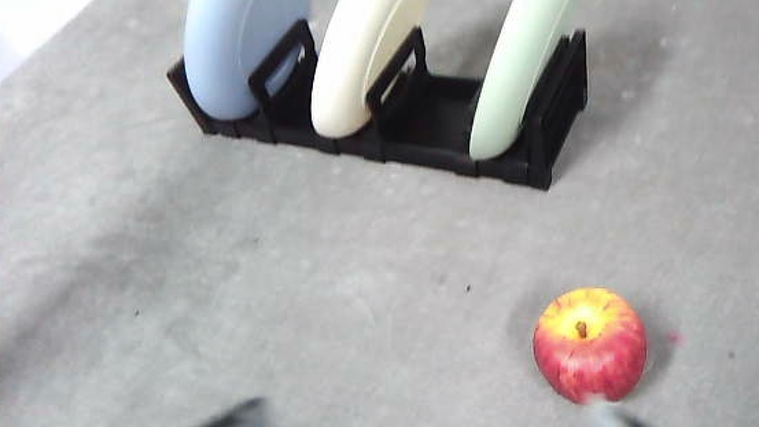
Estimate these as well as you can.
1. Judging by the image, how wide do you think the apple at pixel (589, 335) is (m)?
I'd estimate 0.067 m.
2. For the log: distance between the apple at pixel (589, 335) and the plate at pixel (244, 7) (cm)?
Looks like 40.9 cm.
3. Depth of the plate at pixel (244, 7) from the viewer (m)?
That's 0.539 m.
